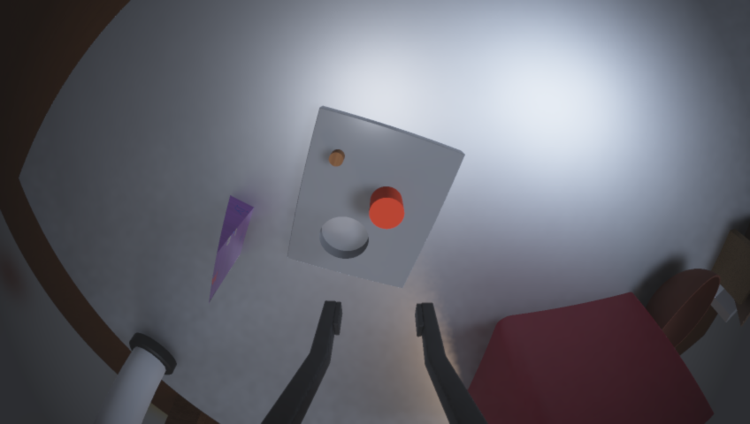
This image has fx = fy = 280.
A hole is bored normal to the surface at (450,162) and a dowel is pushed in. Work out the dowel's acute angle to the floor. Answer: approx. 90 deg
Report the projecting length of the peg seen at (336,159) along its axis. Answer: approx. 8 mm
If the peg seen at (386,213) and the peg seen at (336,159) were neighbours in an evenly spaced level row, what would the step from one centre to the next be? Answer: approx. 44 mm
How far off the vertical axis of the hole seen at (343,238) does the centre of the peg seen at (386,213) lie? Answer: approx. 43 mm
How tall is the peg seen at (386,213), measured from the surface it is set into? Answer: approx. 18 mm
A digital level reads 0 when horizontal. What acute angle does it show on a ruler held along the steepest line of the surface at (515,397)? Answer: approx. 90 deg
